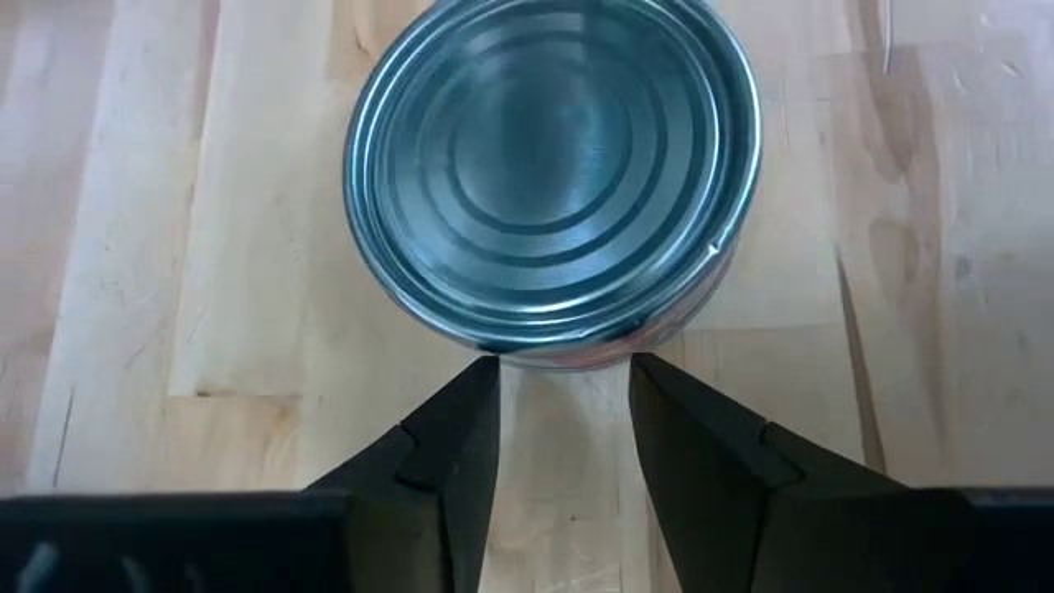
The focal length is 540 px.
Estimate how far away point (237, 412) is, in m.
0.141
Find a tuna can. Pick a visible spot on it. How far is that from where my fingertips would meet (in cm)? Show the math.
Where the fingertips would meet: pixel (575, 387), depth: about 10.9 cm
Tuna can: pixel (554, 155), depth: about 10.0 cm
Ahead = object depth - fingertip depth = 10.0 - 10.9 = -0.9 cm
Right of the fingertips: about -0.5 cm
Down from the fingertips: about -4.4 cm
Total distance = sqrt(ahead^2 + right^2 + down^2) = sqrt((-0.9)^2 + (-0.5)^2 + (-4.4)^2) = 4.5 cm
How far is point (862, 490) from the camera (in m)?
0.057
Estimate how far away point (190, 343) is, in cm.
14.9
